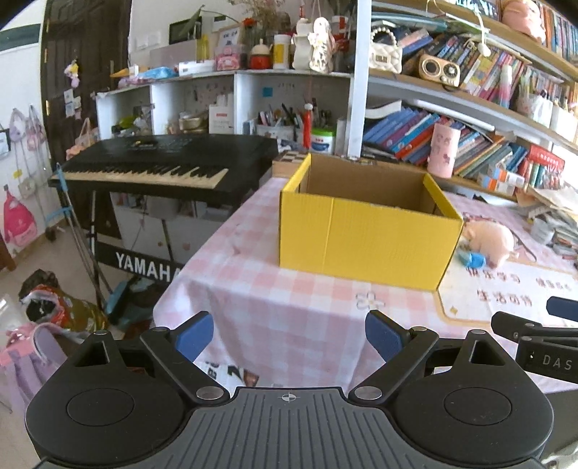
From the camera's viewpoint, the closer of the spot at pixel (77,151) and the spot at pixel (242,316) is the spot at pixel (242,316).
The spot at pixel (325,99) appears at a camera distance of 92.7 centimeters.
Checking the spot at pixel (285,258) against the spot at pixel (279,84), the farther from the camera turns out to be the spot at pixel (279,84).
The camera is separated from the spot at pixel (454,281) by 37.3 centimeters.
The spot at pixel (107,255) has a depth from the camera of 103.3 centimeters.
